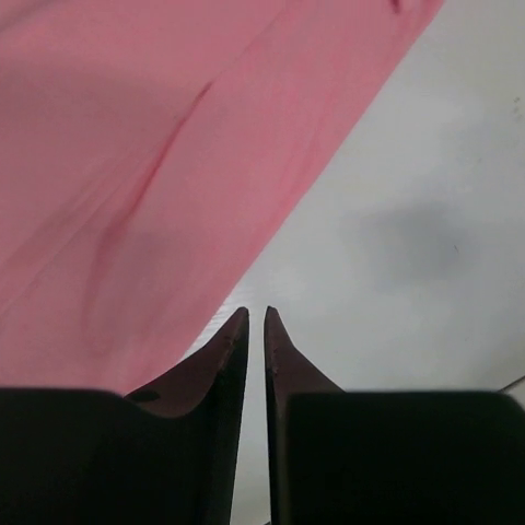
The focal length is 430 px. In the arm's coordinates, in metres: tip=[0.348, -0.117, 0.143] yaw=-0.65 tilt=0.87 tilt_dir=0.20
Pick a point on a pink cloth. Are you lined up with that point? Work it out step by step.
Pink cloth: pixel (120, 150)
Where the gripper would land if it went straight down: (124, 247)
Error right in the image ≈ 0.002 m
Error up in the image ≈ 0.055 m
Image right, in the arm's axes = (cos(yaw), sin(yaw)) = (cos(-0.65), sin(-0.65)) = (0.796, -0.605)
Image up, in the arm's axes = (-sin(yaw), cos(yaw)) = (0.605, 0.796)
Move = error right × image right + error up × image up = 0.002 × (0.796, -0.605) + 0.055 × (0.605, 0.796) = (0.035, 0.043) m
Goal = tip + move = (0.348, -0.117) + (0.035, 0.043) = (0.383, -0.074) m
Distance to move = √(0.035² + 0.043²) = 0.055 m
Lined up (within 0.02 m)? 0.055 ≥ 0.02, so no
